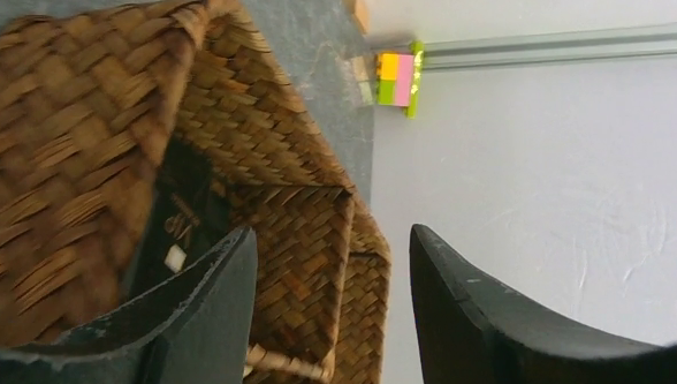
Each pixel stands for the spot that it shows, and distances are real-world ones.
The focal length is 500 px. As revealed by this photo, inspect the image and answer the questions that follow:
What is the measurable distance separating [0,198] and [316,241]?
157mm

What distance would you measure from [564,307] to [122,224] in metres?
0.554

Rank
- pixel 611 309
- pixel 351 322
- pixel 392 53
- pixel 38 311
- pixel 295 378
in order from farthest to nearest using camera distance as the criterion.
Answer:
pixel 392 53 → pixel 611 309 → pixel 351 322 → pixel 295 378 → pixel 38 311

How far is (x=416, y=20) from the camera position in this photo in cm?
57.5

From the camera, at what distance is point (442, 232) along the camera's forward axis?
0.614 meters

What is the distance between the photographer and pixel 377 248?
13.52 inches

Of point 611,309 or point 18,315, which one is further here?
point 611,309

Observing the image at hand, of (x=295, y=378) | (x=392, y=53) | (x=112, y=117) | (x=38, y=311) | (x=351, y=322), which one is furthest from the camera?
(x=392, y=53)

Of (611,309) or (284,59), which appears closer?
(284,59)

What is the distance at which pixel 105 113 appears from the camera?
0.407 feet

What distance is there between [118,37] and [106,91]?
1.8 centimetres

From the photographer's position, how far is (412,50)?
2.003 ft

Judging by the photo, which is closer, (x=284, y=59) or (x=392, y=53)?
(x=284, y=59)

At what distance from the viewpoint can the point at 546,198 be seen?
58.3 centimetres

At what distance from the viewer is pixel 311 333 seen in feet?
0.781

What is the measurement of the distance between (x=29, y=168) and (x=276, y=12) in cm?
26.1

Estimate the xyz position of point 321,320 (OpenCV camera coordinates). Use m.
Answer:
(-0.008, 0.061, 0.239)

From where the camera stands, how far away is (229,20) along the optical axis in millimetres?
151

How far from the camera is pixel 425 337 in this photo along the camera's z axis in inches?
4.90

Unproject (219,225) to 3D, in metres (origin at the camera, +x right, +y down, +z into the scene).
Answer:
(-0.063, 0.017, 0.263)

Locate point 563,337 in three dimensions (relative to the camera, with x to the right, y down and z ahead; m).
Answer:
(0.032, 0.021, 0.071)

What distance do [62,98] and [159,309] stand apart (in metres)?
0.075

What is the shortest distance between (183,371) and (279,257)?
0.181 meters
